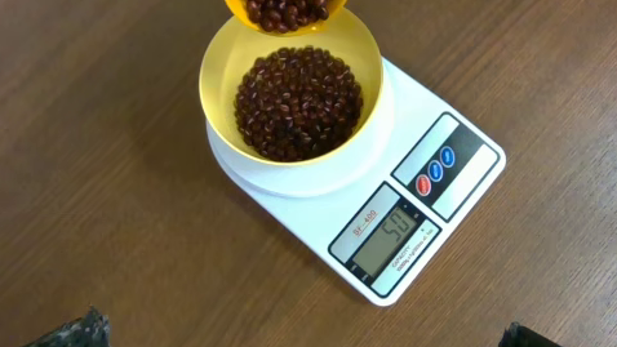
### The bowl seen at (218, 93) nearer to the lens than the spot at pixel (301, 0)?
no

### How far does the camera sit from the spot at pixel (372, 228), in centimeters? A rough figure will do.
about 31 cm

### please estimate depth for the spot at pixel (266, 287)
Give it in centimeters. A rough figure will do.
about 32 cm

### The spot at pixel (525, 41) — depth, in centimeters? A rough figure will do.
about 36 cm

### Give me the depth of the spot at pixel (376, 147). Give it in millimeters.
about 310 mm

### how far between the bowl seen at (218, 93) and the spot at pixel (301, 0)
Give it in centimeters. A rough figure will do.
about 10 cm

